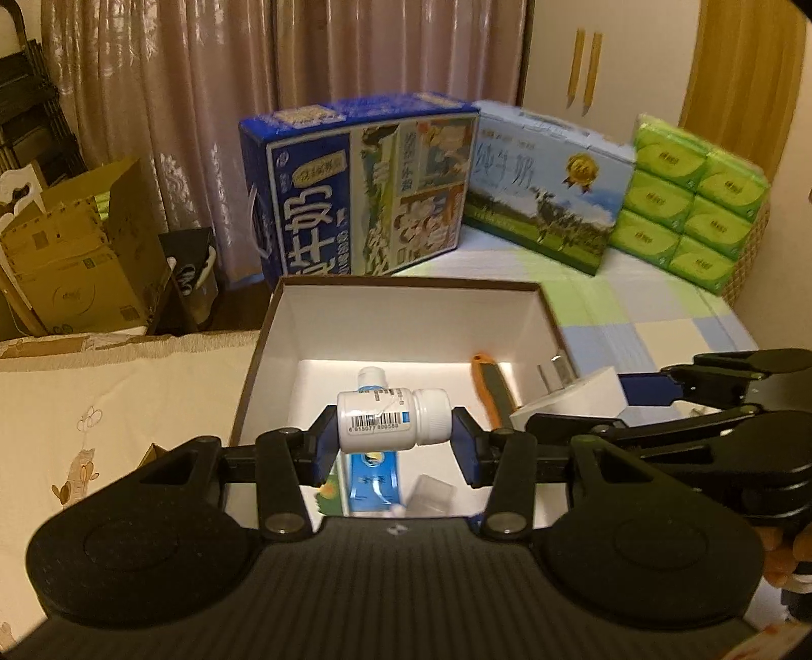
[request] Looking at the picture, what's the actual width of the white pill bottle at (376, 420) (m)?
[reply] 0.025 m.
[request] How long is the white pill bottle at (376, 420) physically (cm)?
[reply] 4.4 cm.
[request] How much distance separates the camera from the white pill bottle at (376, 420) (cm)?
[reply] 14.2 cm.
